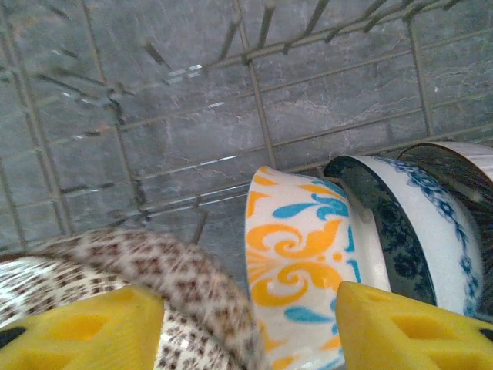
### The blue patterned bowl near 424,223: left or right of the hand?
right

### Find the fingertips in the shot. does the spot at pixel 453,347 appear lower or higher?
lower

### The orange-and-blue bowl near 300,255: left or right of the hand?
right

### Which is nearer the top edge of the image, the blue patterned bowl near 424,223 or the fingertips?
the blue patterned bowl near 424,223

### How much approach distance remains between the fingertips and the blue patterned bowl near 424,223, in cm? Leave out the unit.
3.2

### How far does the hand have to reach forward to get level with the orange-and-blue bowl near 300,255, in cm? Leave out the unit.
3.2

